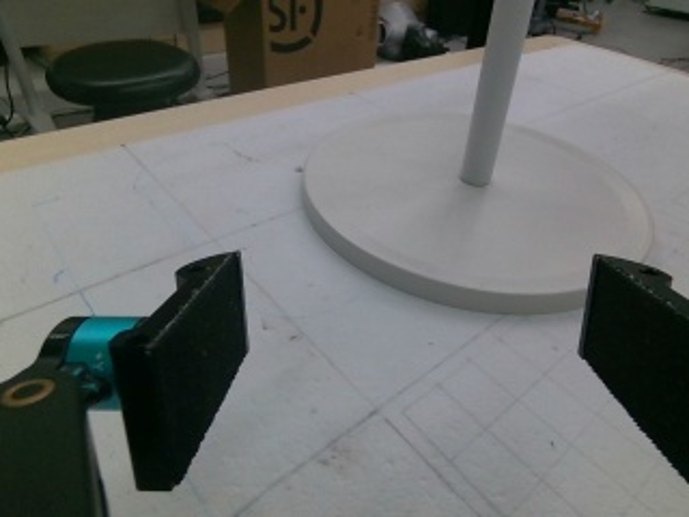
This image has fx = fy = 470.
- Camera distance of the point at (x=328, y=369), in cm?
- Approximately 18.8 cm.
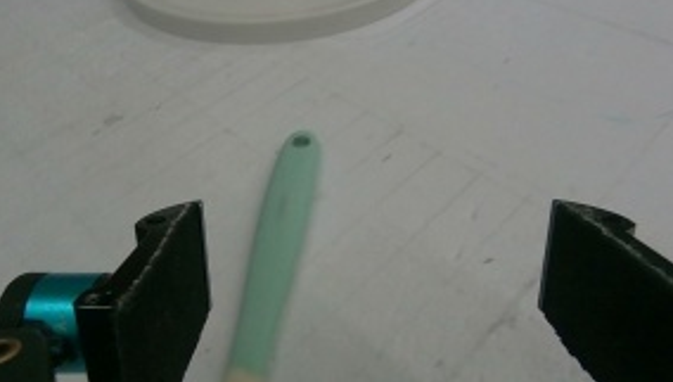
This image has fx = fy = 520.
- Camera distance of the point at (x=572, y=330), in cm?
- Approximately 9.4 cm.
